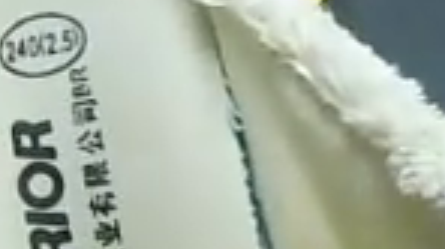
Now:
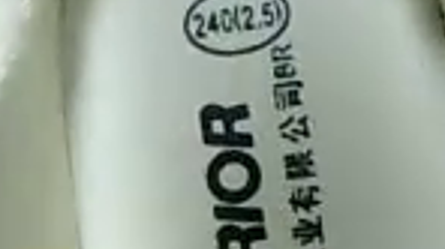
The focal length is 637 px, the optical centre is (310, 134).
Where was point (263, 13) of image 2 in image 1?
[63, 39]
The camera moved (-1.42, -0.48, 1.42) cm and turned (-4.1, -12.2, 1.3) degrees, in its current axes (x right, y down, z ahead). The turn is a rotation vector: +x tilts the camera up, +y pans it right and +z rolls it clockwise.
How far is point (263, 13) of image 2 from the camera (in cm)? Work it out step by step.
Same point in image 1: (63, 39)
Lens distortion: too large to triangulate
Estimated depth ≈ 10.1 cm
